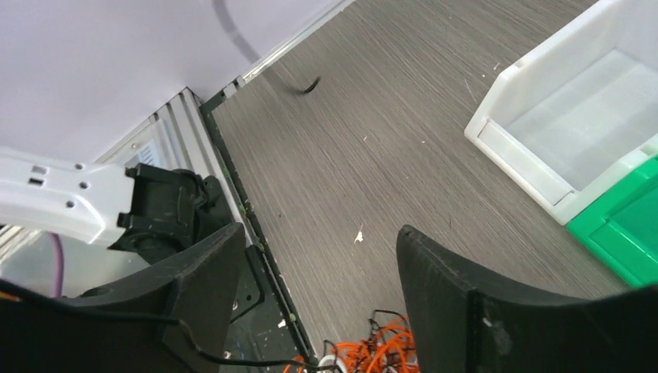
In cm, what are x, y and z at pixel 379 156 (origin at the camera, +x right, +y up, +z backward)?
(6.4, 4.0, -39.0)

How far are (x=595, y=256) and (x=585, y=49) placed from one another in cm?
18.6

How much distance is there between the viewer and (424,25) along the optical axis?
17.17 inches

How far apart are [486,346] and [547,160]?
31.1cm

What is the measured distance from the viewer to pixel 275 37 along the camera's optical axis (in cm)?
59.7

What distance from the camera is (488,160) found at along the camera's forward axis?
13.35 inches

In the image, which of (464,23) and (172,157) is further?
(172,157)

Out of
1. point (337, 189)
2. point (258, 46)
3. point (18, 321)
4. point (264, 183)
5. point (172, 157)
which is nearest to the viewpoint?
point (18, 321)

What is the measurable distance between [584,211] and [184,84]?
59.0 centimetres

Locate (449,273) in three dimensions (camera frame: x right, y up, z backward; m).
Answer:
(0.033, -0.022, -0.089)

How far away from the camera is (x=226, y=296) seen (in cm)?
12.5

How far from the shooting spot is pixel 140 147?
573mm

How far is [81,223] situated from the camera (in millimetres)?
270

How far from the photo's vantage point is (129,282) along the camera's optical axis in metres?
0.084

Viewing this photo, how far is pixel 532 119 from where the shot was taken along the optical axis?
33.6cm

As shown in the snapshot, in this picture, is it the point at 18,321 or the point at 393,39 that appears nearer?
the point at 18,321

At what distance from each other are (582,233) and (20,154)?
434 millimetres

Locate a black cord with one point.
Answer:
[233, 361]
